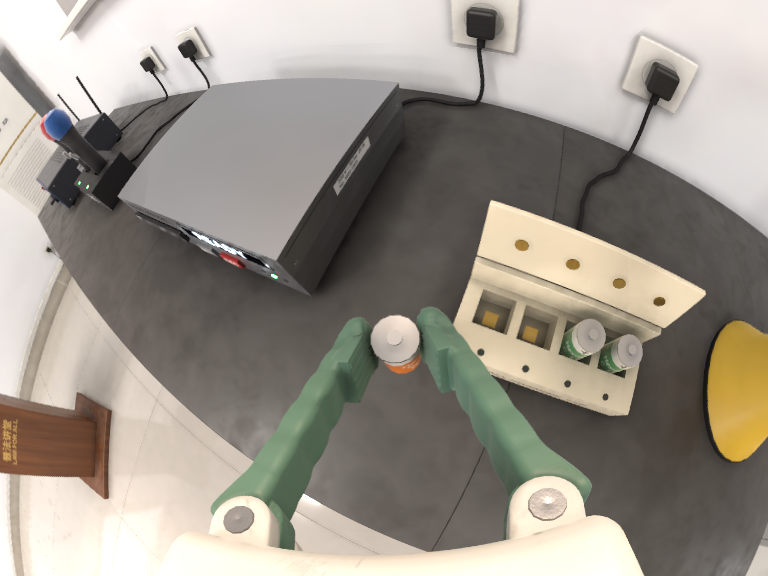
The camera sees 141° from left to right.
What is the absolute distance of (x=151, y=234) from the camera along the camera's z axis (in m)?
0.392

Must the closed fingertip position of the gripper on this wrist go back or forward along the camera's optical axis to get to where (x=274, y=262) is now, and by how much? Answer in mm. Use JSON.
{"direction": "forward", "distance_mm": 60}

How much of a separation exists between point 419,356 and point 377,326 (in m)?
0.037

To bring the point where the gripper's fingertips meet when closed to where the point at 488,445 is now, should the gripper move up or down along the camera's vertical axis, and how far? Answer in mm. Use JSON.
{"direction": "down", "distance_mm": 25}

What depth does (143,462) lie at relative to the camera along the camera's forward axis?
1019mm

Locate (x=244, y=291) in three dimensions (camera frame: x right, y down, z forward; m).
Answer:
(-0.154, 0.004, 0.321)

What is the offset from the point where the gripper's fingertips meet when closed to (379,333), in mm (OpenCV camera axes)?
(-10, -5, -12)

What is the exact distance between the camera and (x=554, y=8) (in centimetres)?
21.5

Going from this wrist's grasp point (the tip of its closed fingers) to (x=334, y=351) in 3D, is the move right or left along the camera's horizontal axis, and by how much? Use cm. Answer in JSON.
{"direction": "left", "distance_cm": 3.2}

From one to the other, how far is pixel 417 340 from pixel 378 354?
2.1 centimetres

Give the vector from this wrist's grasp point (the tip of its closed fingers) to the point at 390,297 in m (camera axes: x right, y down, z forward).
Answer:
(-0.001, -0.020, 0.118)

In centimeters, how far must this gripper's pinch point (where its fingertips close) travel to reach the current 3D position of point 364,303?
12.3

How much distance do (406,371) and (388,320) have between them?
0.046 metres

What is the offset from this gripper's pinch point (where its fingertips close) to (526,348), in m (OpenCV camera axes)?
(0.103, 0.018, 0.047)

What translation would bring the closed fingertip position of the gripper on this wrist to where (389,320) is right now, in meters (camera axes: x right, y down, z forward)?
(-0.004, -0.012, -0.010)

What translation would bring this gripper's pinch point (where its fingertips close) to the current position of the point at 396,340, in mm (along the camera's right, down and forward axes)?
(-1, -2, -17)

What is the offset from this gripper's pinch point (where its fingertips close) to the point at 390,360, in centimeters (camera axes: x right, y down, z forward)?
(-0.4, 0.8, -1.8)

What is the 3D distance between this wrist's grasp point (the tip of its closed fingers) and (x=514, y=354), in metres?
0.106

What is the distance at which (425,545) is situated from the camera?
20.1 centimetres

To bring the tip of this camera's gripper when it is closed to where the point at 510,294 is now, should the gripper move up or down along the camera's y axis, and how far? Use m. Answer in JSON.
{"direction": "up", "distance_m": 0.024}
